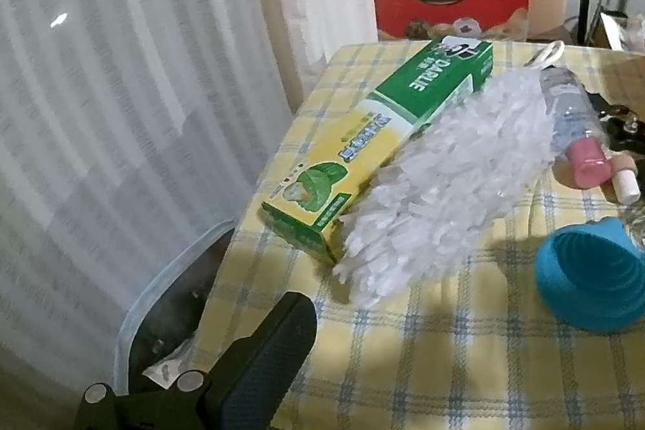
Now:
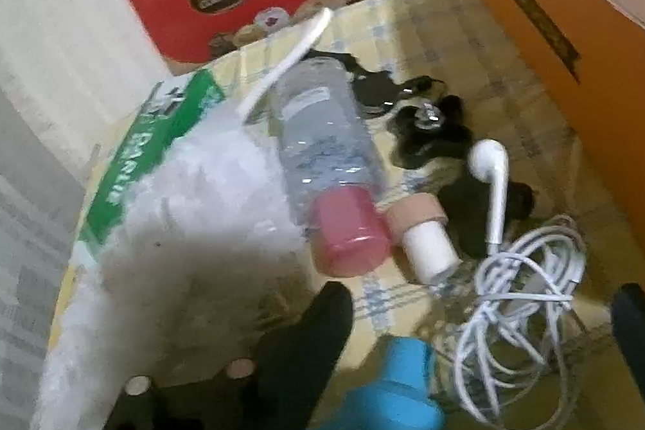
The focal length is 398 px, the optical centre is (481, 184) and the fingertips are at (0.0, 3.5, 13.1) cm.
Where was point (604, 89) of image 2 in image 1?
out of view
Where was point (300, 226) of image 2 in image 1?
[555, 153]
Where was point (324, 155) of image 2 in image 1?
[581, 121]
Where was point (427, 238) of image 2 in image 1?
[629, 177]
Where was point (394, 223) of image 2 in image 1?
[615, 164]
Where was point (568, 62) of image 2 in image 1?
out of view
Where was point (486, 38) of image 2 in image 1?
out of view
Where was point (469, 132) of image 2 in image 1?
out of view
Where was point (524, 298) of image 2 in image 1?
out of view
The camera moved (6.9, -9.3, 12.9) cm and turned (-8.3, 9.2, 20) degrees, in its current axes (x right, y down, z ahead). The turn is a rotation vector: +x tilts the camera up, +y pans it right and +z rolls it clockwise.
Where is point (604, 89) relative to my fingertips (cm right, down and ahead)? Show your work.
In image 1: out of view, so can't triangulate
Estimated depth ≈ 13.8 cm
Right of the camera ≈ 4.5 cm
Down from the camera ≈ -3.5 cm
From the fingertips = (right, down, depth) - fingertips = (4.5, -3.5, 13.8) - (0.0, 3.5, 13.1) = (4.5, -7.0, 0.7) cm
Between the fingers? no
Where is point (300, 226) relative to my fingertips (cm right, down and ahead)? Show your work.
In image 1: (555, 153)
Lens distortion: too large to triangulate
Estimated depth ≈ 15.8 cm
Right of the camera ≈ -7.8 cm
Down from the camera ≈ 1.8 cm
From the fingertips = (right, down, depth) - fingertips = (-7.8, 1.8, 15.8) - (0.0, 3.5, 13.1) = (-7.8, -1.7, 2.7) cm
Between the fingers? no
